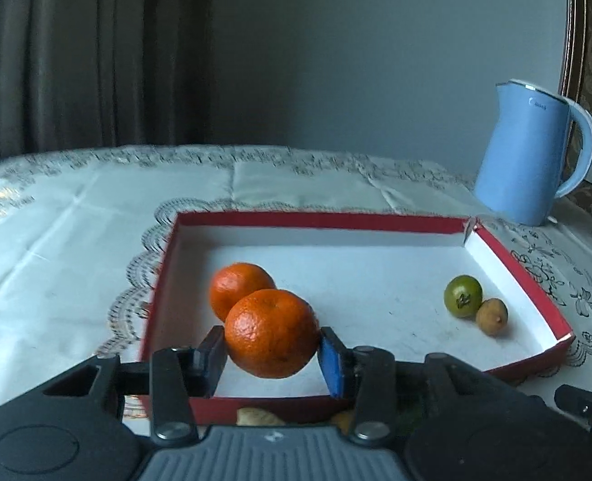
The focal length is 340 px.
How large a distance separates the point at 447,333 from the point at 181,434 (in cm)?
23.3

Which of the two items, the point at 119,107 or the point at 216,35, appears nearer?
the point at 119,107

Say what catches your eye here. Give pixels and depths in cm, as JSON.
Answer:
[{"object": "orange mandarin", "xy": [271, 332], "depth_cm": 12.6}, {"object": "red box", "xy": [320, 218], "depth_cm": 31.4}, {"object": "green tomato", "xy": [462, 295], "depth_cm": 24.1}, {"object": "small tan fruit", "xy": [492, 316], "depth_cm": 22.9}]

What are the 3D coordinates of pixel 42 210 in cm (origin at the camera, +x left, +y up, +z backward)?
(30.2, 3.9, -32.2)

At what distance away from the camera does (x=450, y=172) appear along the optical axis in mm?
624

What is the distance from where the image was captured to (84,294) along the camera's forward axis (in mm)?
225

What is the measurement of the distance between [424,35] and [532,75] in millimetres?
403

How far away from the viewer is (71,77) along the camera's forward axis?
58.2 centimetres

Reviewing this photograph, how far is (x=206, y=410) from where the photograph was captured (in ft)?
0.47

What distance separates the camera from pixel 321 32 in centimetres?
98.5

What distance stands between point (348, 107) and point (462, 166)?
0.45 m

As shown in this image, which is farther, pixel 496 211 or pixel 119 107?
pixel 119 107

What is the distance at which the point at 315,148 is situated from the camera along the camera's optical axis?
1.18 metres

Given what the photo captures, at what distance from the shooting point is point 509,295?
0.28m

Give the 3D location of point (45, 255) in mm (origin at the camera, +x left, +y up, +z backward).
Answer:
(233, -12, -254)

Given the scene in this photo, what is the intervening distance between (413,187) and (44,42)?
0.76 m

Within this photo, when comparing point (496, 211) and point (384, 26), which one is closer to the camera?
point (496, 211)

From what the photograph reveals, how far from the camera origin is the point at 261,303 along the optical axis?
0.440 ft
